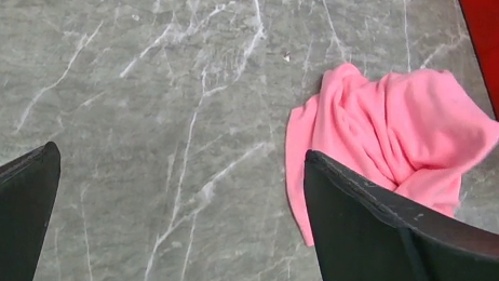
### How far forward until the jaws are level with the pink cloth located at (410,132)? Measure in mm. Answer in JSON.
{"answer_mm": 177}

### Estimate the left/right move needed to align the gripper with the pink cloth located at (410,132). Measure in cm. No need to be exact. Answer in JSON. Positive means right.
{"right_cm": 22}

